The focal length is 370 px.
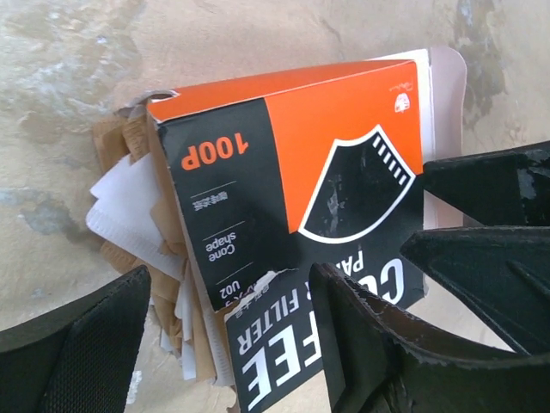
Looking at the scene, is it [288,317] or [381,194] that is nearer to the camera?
[288,317]

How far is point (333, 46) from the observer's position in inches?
8.48

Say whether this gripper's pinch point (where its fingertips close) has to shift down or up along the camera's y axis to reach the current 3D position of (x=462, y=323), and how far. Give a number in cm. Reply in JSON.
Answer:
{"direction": "down", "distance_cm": 9.1}

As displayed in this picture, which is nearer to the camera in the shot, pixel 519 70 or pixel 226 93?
pixel 226 93

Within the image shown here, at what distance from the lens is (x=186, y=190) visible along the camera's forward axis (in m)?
0.12

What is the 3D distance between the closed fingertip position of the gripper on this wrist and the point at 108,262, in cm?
6.0

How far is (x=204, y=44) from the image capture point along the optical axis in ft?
0.56

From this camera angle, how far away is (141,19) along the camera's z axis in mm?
152

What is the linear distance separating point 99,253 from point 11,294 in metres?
0.04

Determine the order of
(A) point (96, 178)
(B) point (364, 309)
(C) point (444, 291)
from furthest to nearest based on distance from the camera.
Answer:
(C) point (444, 291) → (A) point (96, 178) → (B) point (364, 309)

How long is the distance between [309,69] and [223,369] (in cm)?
13.3

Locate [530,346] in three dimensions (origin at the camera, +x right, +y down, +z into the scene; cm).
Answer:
(9.0, 5.0, 13.4)

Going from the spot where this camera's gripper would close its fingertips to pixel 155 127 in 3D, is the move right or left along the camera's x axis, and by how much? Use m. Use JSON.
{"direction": "left", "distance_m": 0.021}

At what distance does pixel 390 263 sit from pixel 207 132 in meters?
0.12

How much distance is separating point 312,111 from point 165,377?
15.1 centimetres

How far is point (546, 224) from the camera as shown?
18.8 cm

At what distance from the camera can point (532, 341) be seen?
0.436 feet

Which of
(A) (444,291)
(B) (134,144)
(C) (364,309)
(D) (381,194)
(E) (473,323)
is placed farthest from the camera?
(E) (473,323)

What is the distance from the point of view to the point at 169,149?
0.363 feet

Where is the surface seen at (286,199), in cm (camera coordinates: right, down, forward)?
(0.4, -0.3, 14.1)

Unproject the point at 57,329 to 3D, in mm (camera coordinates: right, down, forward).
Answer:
(-48, 27, 77)

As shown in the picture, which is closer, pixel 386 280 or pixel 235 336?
pixel 235 336

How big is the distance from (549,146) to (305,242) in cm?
12.9

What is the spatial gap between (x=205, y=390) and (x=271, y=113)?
0.16 meters

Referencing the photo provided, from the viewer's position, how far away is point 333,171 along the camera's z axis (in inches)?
6.01

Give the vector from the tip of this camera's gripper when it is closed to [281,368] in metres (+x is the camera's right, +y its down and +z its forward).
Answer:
(0.018, 0.043, 0.009)

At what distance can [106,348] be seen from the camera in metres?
0.10
